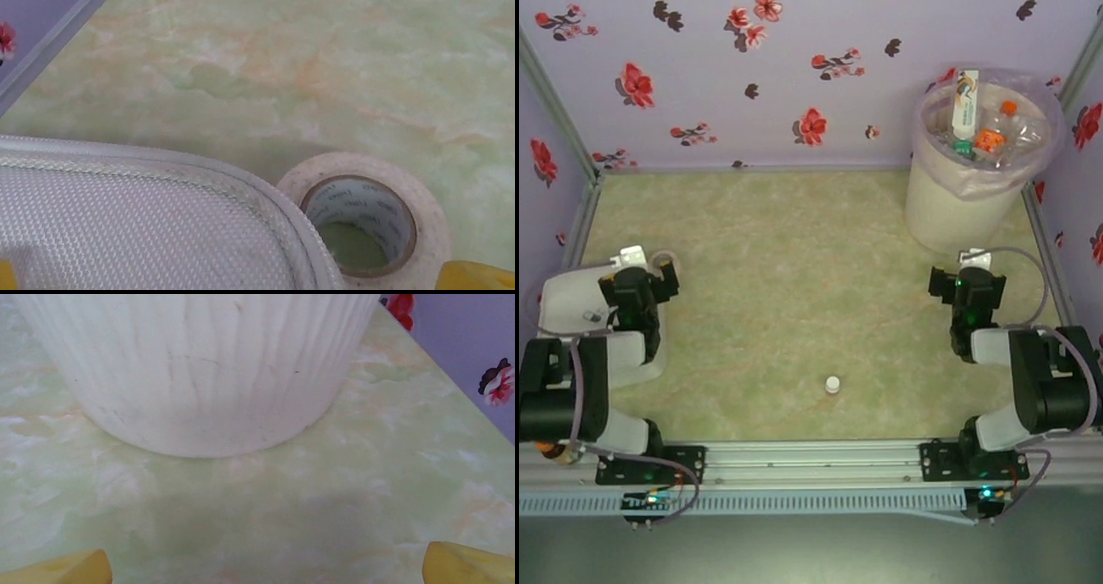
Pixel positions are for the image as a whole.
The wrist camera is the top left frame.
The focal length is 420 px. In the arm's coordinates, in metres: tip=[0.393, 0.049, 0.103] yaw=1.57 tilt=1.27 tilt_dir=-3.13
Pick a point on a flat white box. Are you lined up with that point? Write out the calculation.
Flat white box: at (90, 254)
Spot straight below the gripper: (224, 257)
Gap right in the image ≈ -0.032 m
Gap up in the image ≈ 0.001 m
Image right, in the arm's axes = (cos(yaw), sin(yaw)) = (cos(1.57), sin(1.57)) = (0.001, 1.000)
Image up, in the arm's axes = (-sin(yaw), cos(yaw)) = (-1.000, 0.001)
Move = gap right × image right + gap up × image up = -0.032 × (0.001, 1.000) + 0.001 × (-1.000, 0.001) = (-0.001, -0.032) m
Target = tip + move = (0.393, 0.049) + (-0.001, -0.032) = (0.392, 0.017) m
Distance to move = √((-0.001)² + (-0.032)²) = 0.032 m
Lined up (within 0.02 m)? 0.032 ≥ 0.02, so no
